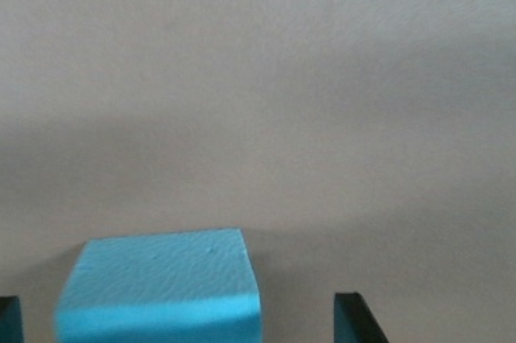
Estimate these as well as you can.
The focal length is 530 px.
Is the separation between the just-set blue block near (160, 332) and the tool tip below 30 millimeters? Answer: Yes
